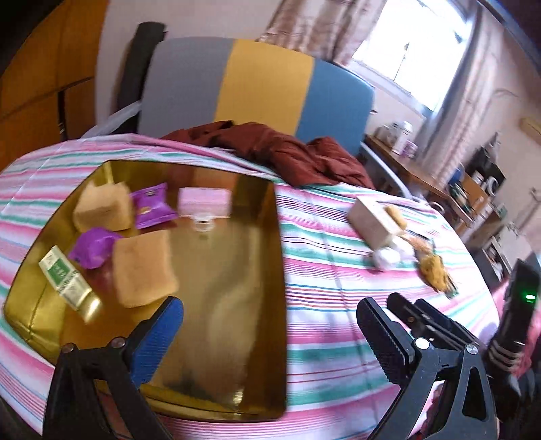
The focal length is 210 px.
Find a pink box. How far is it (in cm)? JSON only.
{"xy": [205, 201], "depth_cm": 24.9}
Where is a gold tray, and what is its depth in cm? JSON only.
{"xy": [237, 338], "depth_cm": 18.0}
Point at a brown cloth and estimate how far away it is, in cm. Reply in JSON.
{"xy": [281, 152], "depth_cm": 39.0}
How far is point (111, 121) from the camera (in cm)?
50.6
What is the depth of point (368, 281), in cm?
27.8
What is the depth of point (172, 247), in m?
0.230
